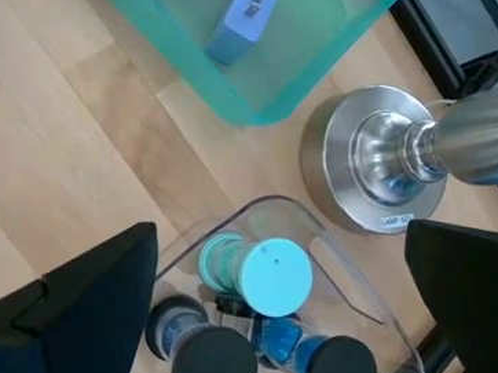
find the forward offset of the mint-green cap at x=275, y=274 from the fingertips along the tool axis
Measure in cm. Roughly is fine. 12 centimeters ahead.
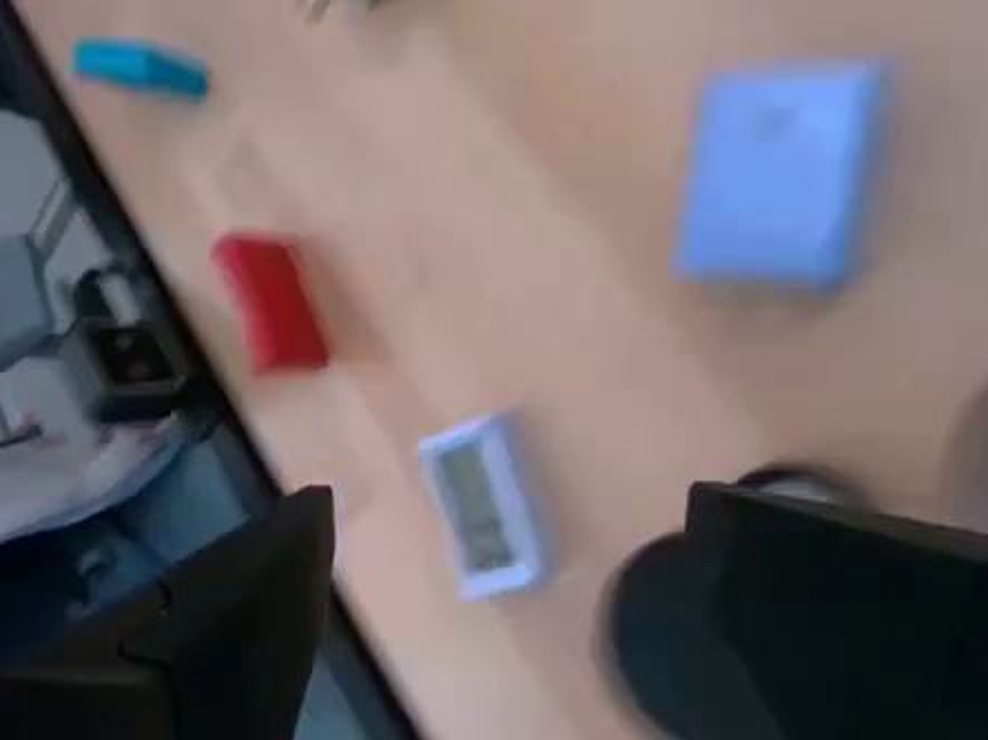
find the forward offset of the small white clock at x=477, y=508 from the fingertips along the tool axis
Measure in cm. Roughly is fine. 14 centimeters ahead.
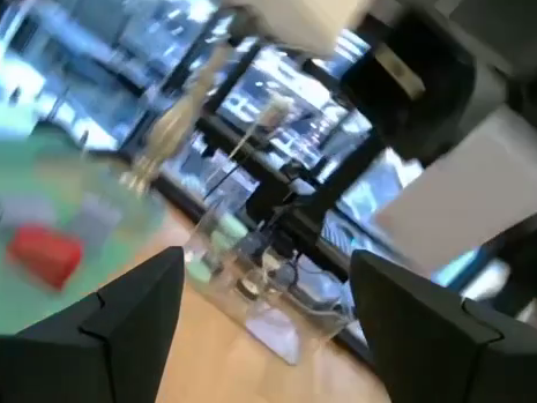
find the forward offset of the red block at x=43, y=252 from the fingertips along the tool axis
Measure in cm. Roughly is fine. 19 centimeters ahead.
